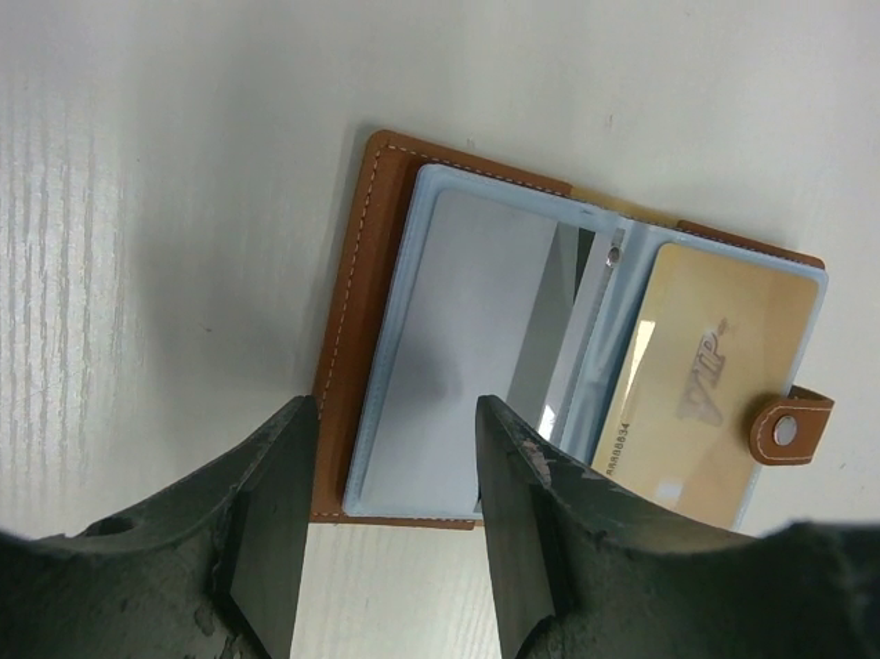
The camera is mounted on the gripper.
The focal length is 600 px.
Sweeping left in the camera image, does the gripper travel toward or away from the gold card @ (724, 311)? Away from
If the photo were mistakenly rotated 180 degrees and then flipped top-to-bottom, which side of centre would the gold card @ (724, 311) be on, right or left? Left
